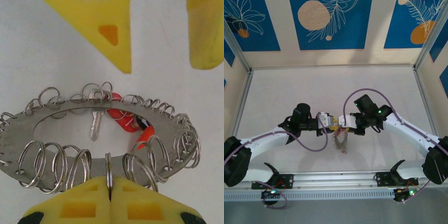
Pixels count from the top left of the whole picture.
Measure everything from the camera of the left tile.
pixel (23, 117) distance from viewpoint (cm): 18.9
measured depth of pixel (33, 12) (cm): 22.4
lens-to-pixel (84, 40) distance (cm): 23.2
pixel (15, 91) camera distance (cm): 21.4
